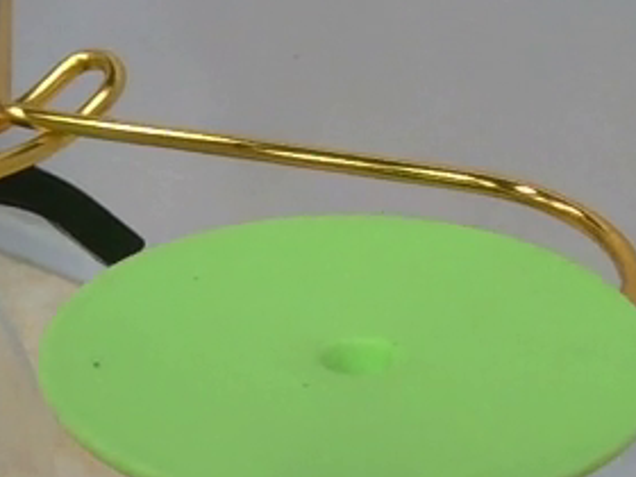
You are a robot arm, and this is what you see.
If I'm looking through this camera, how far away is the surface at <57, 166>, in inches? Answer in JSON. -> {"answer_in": 26.1}
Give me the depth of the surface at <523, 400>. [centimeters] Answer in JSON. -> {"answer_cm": 9.9}
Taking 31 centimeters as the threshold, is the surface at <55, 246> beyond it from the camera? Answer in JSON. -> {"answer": true}
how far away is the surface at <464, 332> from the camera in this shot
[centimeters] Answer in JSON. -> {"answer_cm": 11.4}
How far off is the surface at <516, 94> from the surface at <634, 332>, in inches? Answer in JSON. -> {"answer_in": 13.4}
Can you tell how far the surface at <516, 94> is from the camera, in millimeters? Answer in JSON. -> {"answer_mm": 439}
